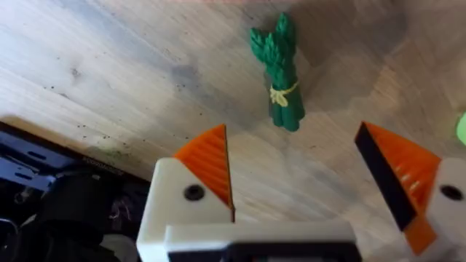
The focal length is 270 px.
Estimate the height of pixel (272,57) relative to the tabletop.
Pixel (272,57) is 2.1 centimeters above the tabletop.
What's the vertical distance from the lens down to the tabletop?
The camera is 21.3 centimeters above the tabletop.
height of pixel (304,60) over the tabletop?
Relative to the tabletop, the height of pixel (304,60) is 0.0 centimeters.
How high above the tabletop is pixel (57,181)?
Pixel (57,181) is 1.8 centimeters above the tabletop.
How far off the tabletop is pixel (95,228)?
Measured up from the tabletop, pixel (95,228) is at 6.0 centimeters.
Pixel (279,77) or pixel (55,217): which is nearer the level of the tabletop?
The one that's lower is pixel (279,77).
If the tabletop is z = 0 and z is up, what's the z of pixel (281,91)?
Pixel (281,91) is 2.1 centimeters above the tabletop.
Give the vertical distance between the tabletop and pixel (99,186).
Pixel (99,186) is 2.0 centimeters above the tabletop.
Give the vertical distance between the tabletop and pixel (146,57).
Pixel (146,57) is 0.0 centimeters above the tabletop.
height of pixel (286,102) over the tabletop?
Relative to the tabletop, the height of pixel (286,102) is 2.2 centimeters.
